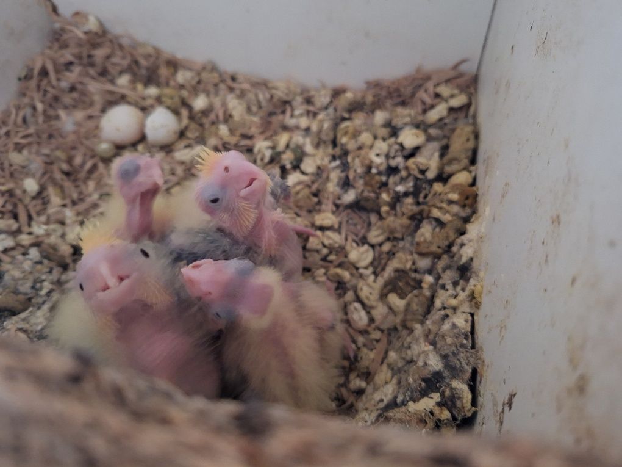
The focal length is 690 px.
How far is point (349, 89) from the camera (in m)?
0.398
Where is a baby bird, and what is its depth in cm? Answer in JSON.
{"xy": [137, 314], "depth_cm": 27.5}
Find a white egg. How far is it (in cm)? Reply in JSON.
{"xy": [122, 125], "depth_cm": 38.0}
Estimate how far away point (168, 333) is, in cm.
27.9
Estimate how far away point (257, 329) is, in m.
0.280
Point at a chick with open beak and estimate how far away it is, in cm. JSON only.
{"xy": [248, 208], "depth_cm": 29.6}
